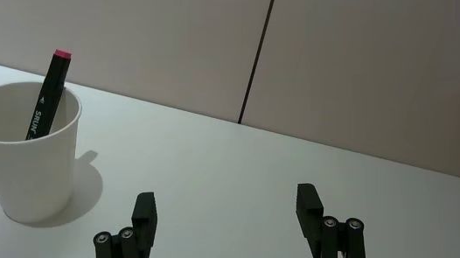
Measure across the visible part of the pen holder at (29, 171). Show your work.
True size ≈ 12.8 cm
Edges: (6, 85), (65, 204)
Size in pixels = √((65 − 6)² + (204 − 85)²) = 133 px
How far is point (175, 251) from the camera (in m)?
0.340
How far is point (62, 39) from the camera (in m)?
0.495
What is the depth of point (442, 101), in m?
0.455
